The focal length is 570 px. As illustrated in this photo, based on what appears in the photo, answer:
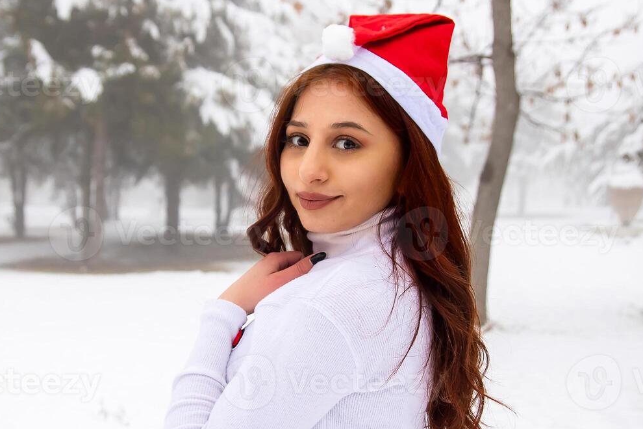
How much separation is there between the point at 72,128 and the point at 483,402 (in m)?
11.8

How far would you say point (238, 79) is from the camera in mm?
11498

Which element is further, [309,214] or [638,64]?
[638,64]

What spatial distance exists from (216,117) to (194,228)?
7.77 meters

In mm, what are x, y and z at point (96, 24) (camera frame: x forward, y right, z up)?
(10940, -4289, 3608)

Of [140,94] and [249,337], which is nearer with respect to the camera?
[249,337]

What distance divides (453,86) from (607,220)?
19.4m

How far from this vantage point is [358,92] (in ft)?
3.49

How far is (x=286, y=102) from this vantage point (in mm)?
1191

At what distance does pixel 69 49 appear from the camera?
36.1 feet

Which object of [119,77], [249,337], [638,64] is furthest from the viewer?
[119,77]

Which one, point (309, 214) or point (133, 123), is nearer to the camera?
point (309, 214)

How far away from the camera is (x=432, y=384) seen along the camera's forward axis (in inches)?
40.3

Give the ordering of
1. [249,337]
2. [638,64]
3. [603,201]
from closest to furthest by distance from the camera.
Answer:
1. [249,337]
2. [638,64]
3. [603,201]

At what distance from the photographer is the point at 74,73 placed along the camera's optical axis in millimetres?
10104

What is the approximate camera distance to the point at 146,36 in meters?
11.2

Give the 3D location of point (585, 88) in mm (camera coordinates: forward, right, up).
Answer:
(6446, 2854, 1351)

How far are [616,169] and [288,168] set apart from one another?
22.8 m

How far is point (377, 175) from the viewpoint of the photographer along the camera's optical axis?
107 centimetres

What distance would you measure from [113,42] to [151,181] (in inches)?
193

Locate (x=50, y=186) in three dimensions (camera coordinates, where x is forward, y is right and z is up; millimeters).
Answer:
(22699, -10967, 1120)

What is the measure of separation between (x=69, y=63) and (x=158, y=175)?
3840mm

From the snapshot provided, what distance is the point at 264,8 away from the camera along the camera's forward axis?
12407 mm
